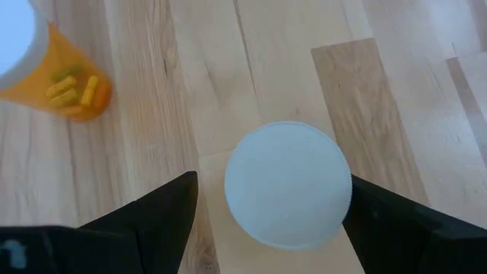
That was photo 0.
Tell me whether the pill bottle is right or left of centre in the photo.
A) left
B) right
A)

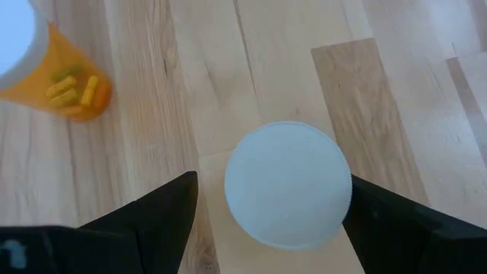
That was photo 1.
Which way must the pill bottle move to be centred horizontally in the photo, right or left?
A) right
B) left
A)

